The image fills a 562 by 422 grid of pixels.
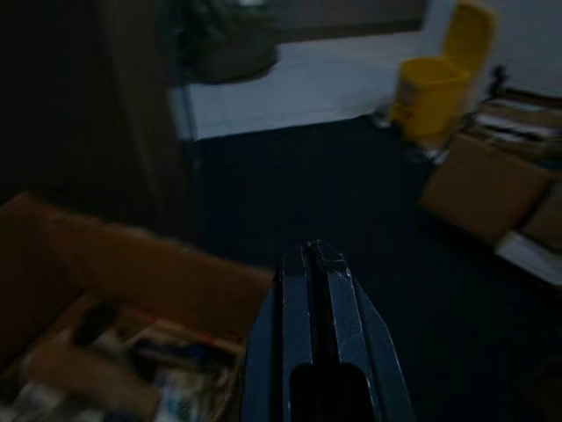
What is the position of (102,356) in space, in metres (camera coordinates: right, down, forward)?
(-0.219, 0.175, 0.426)

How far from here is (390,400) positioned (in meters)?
0.06

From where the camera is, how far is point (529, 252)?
92.4cm

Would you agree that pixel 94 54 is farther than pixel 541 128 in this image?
No

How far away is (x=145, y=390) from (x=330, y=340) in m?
0.41

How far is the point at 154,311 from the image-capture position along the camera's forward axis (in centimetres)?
53.8

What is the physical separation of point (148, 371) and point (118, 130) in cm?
33.2

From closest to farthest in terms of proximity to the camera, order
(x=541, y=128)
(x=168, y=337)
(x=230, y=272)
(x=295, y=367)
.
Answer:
(x=295, y=367), (x=230, y=272), (x=168, y=337), (x=541, y=128)

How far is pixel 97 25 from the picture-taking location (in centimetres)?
42.0

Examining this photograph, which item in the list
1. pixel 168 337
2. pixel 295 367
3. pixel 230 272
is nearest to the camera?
pixel 295 367

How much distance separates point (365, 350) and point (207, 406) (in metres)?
0.43

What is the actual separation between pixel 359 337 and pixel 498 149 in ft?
3.46

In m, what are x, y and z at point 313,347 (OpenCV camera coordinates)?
(0.005, 0.026, 0.069)

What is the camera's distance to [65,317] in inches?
21.18

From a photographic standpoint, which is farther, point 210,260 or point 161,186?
point 161,186

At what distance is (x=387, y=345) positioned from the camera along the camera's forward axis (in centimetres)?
6.8

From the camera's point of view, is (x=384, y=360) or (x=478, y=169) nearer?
(x=384, y=360)

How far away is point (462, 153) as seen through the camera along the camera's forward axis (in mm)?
1003

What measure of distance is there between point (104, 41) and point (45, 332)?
16.22 inches

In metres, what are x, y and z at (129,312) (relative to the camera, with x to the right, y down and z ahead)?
(-0.236, 0.156, 0.542)

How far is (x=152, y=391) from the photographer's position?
40.7cm

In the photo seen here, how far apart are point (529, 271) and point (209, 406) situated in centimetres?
88.1

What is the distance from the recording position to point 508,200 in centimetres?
94.3
